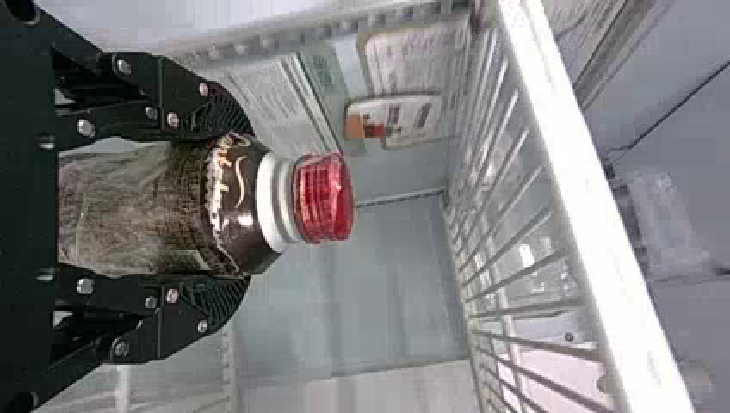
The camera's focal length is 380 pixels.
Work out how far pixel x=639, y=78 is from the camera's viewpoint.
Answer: 27.2cm
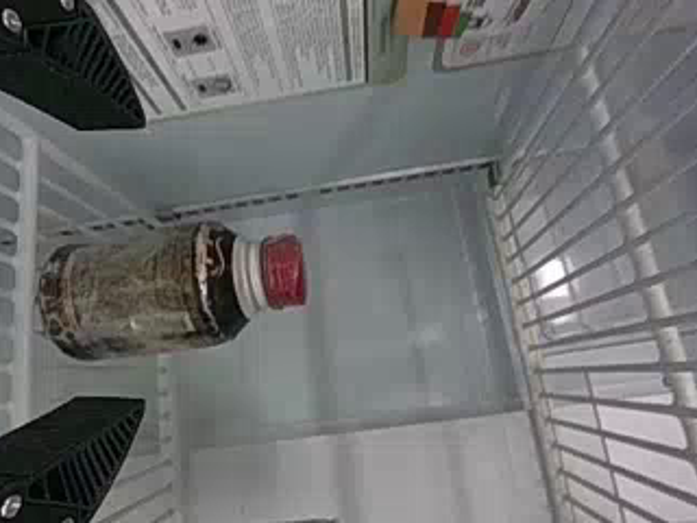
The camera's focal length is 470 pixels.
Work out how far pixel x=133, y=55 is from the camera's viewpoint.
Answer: 20.9cm
